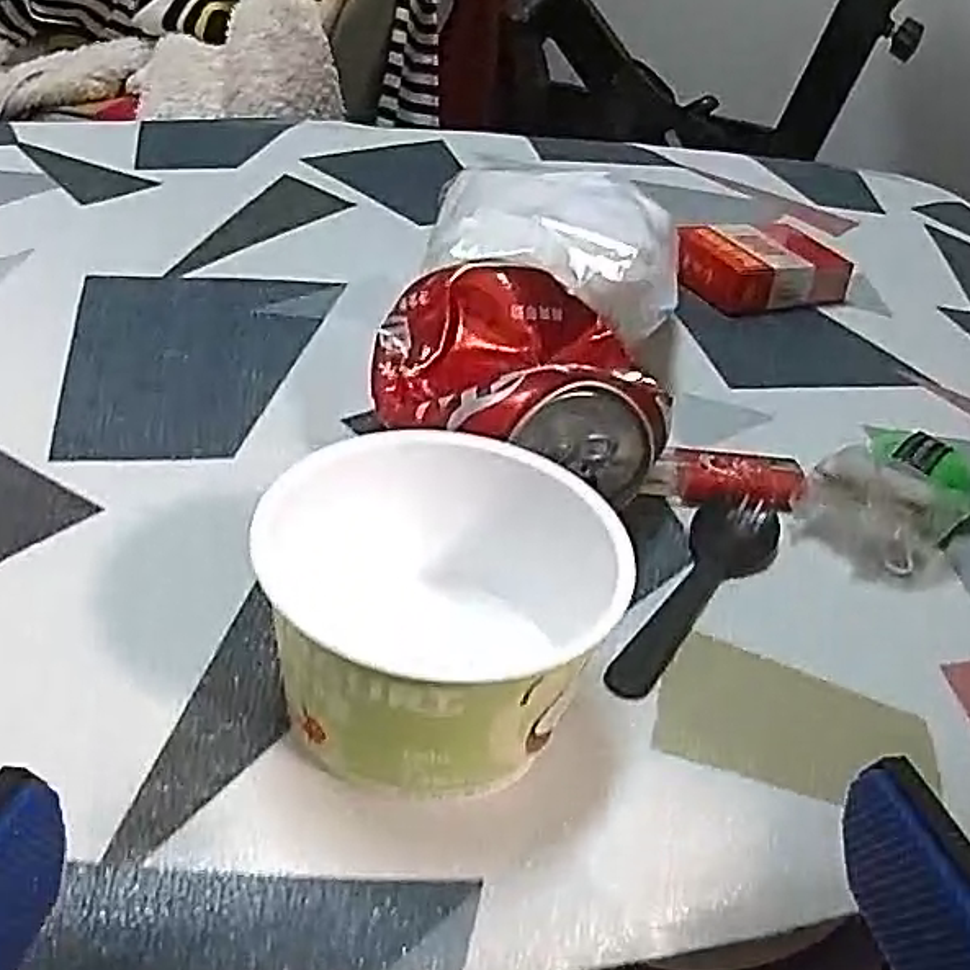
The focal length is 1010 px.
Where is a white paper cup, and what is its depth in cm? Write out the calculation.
Location: (447, 610)
Endpoints: (442, 431), (442, 797)
Size in pixels = 797 - 431 = 366 px
Real size: about 9.2 cm
Distance = focal length * real size / size in pixels = 1010 * 9.2 / 366 = 25.4 cm
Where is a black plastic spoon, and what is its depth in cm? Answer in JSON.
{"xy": [692, 594], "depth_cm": 29.8}
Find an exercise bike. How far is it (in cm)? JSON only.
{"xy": [844, 48], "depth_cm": 102.7}
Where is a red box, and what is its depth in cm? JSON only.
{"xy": [766, 267], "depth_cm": 46.3}
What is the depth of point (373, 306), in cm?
43.1
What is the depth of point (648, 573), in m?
0.305
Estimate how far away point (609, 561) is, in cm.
23.0
